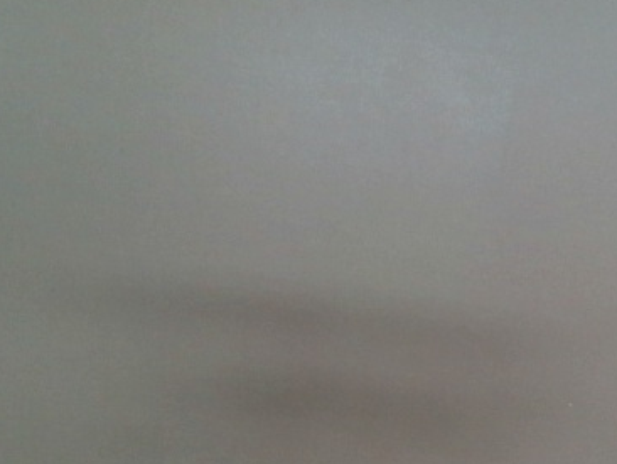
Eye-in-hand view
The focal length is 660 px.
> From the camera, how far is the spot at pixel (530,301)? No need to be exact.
Maybe 55cm.
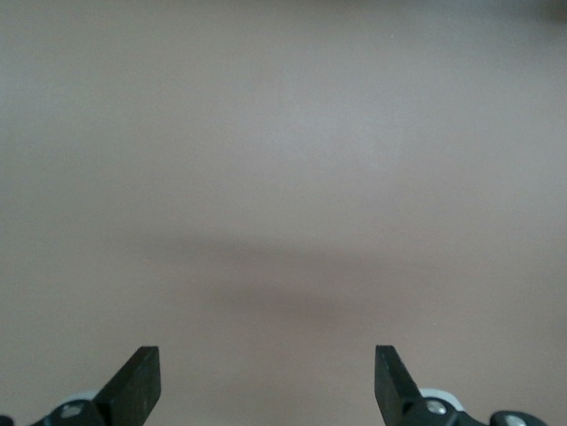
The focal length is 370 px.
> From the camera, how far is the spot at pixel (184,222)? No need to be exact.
Maybe 57cm.
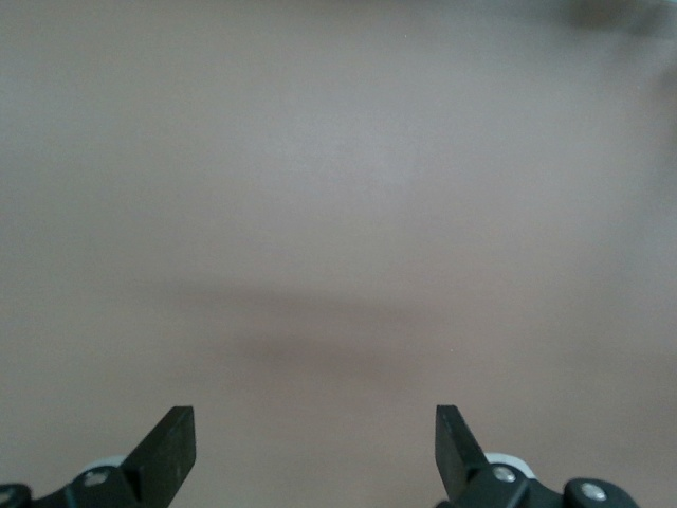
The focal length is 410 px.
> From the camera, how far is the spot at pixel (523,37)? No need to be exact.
Maybe 55cm.
